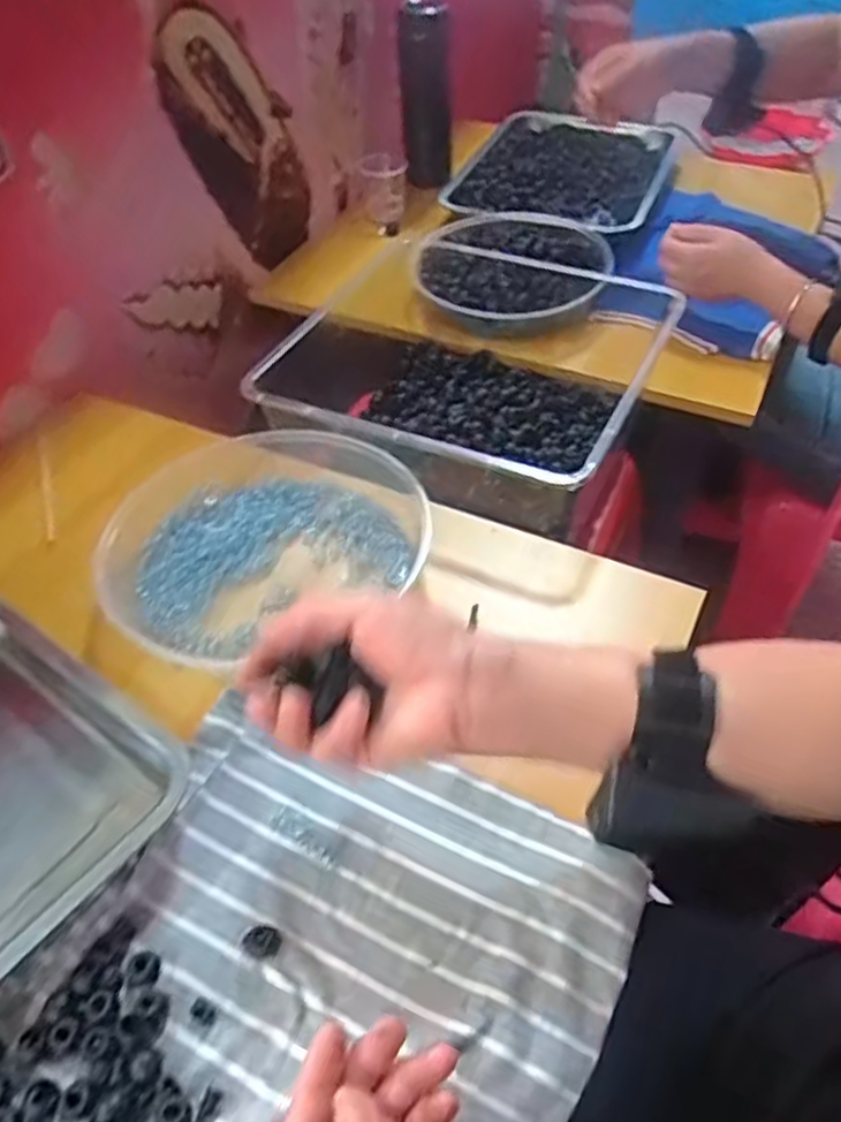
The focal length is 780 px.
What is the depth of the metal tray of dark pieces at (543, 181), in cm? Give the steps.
Edge pixels: (470, 159), (664, 186)
Physical size: about 27.5 cm
Size in pixels = sqrt((664 - 470)^2 + (186 - 159)^2) = 196 px
Depth = focal length * physical size / size in pixels = 780 * 27.5 / 196 = 109.4 cm
